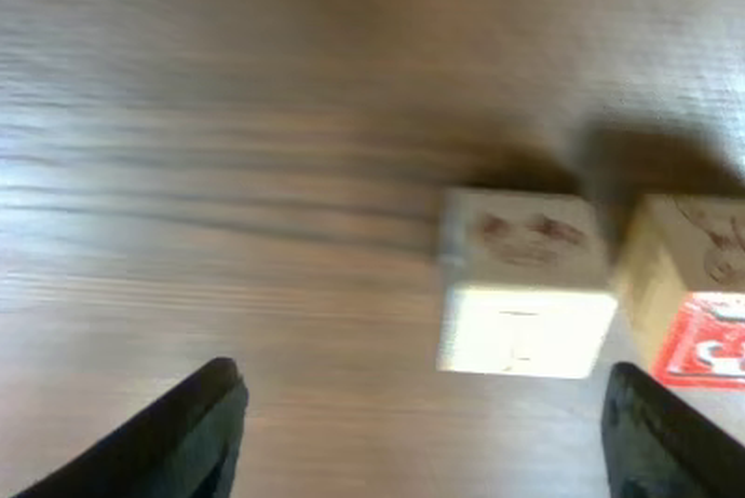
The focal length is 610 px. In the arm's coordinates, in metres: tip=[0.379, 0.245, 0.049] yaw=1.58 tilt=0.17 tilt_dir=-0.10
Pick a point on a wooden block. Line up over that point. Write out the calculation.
Wooden block: at (529, 299)
Spot straight below the gripper: (424, 186)
Gap right in the picture ≈ 0.021 m
Gap up in the picture ≈ -0.005 m
Picture right, in the arm's axes = (cos(yaw), sin(yaw)) = (cos(1.58), sin(1.58)) = (-0.009, 1.000)
Picture up, in the arm's axes = (-sin(yaw), cos(yaw)) = (-1.000, -0.009)
Move = gap right × picture right + gap up × picture up = 0.021 × (-0.009, 1.000) + (-0.005) × (-1.000, -0.009) = (0.005, 0.021) m
Goal = tip + move = (0.379, 0.245) + (0.005, 0.021) = (0.384, 0.266) m
Distance to move = √(0.005² + 0.021²) = 0.022 m
Lined up already (within 0.02 m)? 0.022 ≥ 0.02, so no
